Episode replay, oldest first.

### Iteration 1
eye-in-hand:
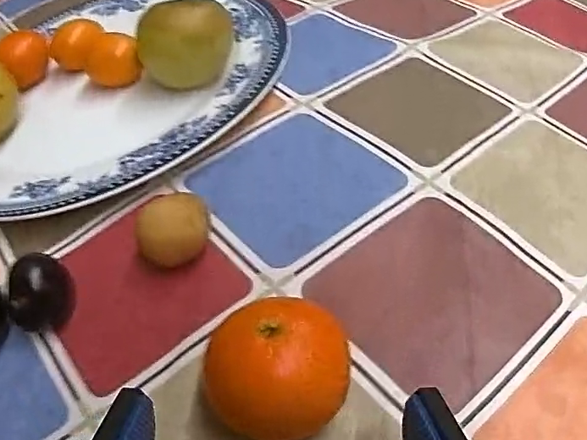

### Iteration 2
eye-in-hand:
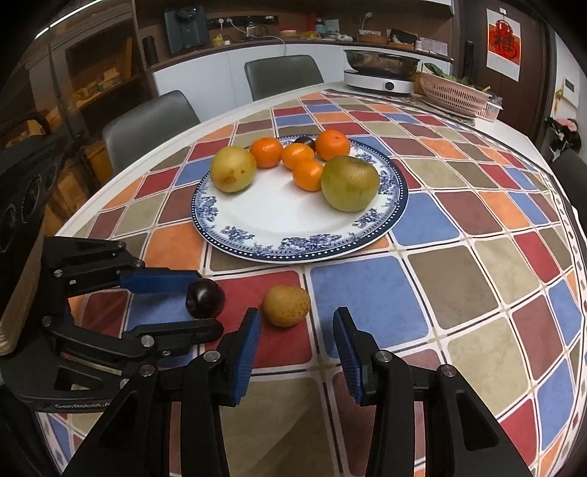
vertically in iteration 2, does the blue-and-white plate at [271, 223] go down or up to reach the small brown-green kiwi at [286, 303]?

down

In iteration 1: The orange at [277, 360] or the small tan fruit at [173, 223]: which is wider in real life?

orange

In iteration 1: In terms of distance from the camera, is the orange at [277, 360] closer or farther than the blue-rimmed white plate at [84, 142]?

closer

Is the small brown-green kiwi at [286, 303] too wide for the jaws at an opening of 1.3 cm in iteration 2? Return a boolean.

True

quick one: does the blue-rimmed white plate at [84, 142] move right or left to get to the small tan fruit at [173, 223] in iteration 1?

right

